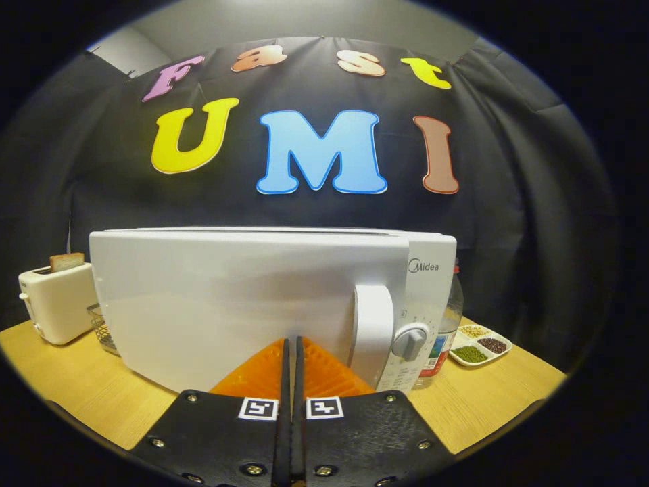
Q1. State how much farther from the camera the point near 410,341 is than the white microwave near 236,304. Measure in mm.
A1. 46 millimeters

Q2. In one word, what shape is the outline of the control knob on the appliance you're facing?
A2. Round

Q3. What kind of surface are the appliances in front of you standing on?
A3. A light wooden table

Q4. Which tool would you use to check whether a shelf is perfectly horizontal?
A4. A spirit level

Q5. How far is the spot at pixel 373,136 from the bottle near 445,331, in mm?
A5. 561 millimeters

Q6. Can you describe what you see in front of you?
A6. My gripper is in front of a white Midea microwave on a wooden table, with a toaster, a bottle and a sectioned dish nearby and colourful letters on a black cloth behind.

